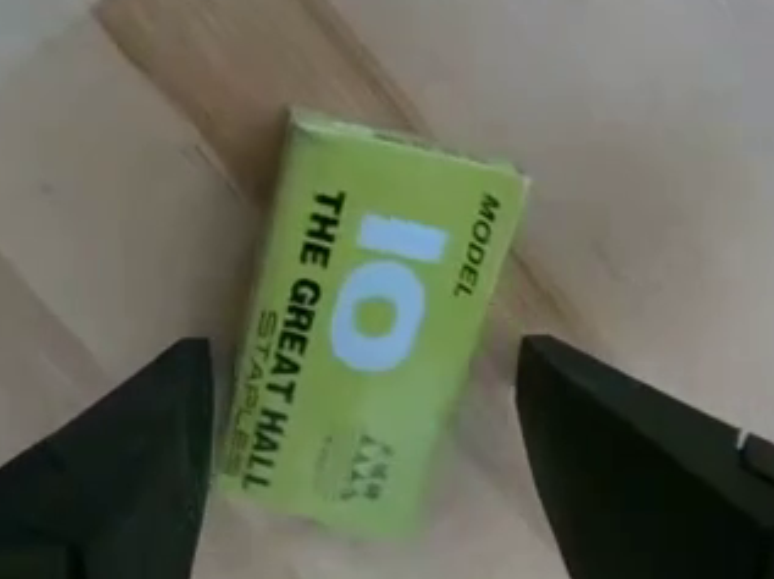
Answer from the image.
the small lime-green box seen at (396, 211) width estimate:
2.8 centimetres
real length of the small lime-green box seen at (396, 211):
5.1 centimetres
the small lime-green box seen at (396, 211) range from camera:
9.3 centimetres
